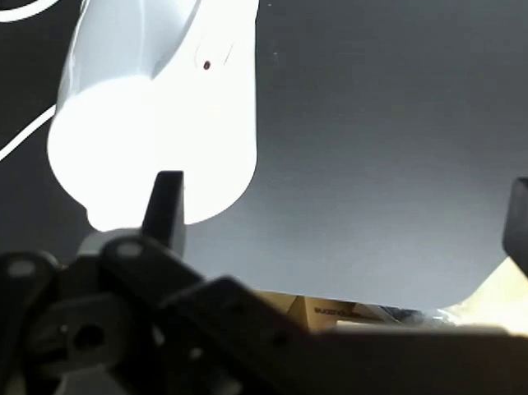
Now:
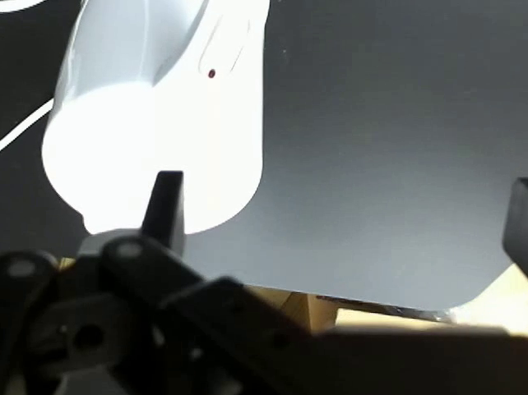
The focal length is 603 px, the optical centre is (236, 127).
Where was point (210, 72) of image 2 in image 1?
[205, 64]
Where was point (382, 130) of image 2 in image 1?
[372, 130]
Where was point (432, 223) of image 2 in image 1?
[424, 222]
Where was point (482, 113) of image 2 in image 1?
[467, 111]
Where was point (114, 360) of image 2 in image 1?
on the gripper
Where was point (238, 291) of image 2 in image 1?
on the gripper
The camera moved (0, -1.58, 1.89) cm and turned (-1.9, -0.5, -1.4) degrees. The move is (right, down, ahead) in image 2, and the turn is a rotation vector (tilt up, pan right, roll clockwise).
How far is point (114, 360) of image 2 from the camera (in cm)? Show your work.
Match in image 1: it moves with the camera, so can't triangulate
Estimated depth ≈ 11.5 cm
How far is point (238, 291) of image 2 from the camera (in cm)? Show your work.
Match in image 1: it moves with the camera, so can't triangulate
Estimated depth ≈ 9.5 cm
